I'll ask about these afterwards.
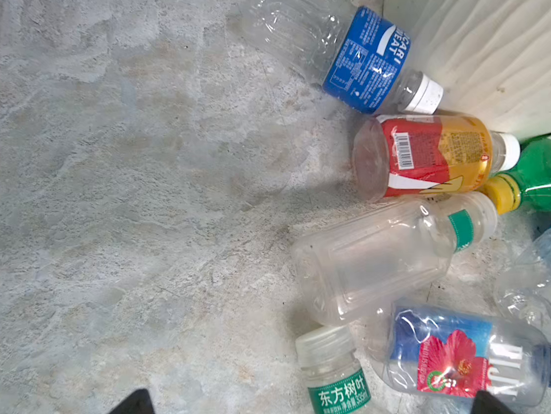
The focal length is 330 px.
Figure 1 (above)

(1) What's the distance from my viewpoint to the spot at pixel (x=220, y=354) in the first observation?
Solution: Depth: 9.6 inches.
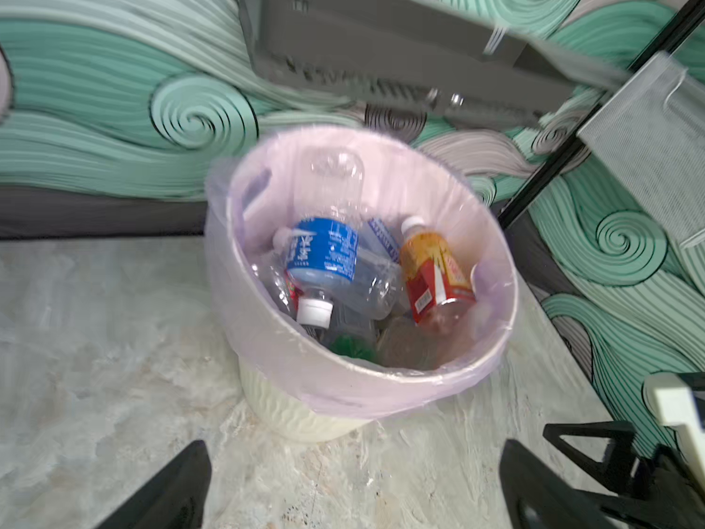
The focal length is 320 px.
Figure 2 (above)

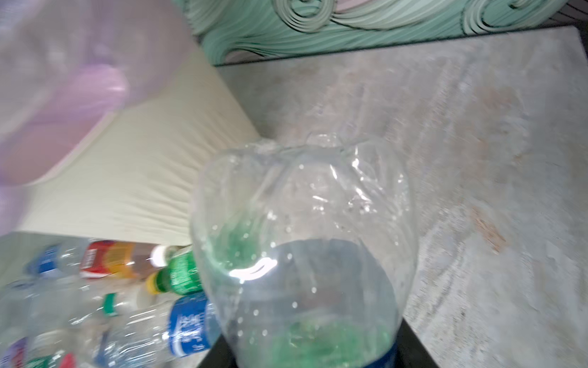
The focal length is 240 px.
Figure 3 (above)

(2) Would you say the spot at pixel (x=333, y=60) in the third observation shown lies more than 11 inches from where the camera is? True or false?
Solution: True.
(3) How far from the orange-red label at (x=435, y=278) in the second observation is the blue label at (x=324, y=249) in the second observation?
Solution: Estimated: 4.6 inches.
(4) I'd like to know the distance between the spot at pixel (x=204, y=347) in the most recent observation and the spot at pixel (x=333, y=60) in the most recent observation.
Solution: Just about 18.2 inches.
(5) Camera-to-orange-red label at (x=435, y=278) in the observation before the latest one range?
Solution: Depth: 12.7 inches.
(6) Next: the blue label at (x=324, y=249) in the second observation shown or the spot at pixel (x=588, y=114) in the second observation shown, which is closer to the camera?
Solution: The blue label at (x=324, y=249) in the second observation shown is closest.
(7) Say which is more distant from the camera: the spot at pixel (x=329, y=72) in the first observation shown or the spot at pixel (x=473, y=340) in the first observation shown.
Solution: The spot at pixel (x=329, y=72) in the first observation shown is further.
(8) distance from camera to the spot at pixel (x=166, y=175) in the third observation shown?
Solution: Somewhere near 9.2 inches.
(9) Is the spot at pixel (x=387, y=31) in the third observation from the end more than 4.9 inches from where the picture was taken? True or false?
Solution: True.
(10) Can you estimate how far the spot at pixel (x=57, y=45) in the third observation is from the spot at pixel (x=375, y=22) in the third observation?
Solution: Looks like 17.5 inches.
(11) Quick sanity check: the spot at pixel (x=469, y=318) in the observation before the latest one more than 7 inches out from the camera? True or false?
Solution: True.
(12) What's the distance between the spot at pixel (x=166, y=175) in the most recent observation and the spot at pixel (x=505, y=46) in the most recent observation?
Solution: Straight line: 19.9 inches.
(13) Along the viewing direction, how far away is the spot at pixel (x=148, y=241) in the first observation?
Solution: I'd estimate 10.0 inches.
